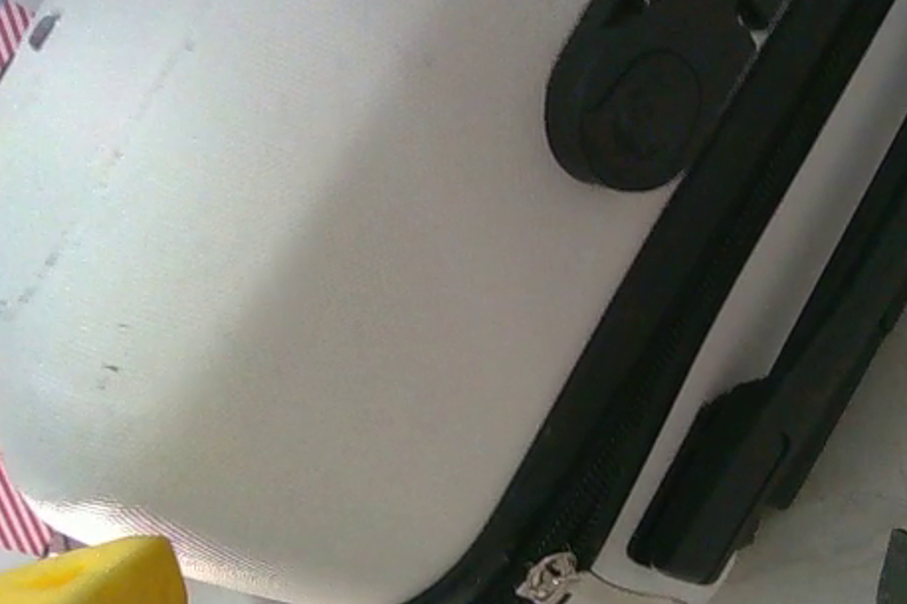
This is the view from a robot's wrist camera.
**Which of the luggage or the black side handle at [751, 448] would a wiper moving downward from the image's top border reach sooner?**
the luggage

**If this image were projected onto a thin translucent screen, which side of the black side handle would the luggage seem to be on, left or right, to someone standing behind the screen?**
right

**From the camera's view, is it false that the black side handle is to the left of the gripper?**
yes

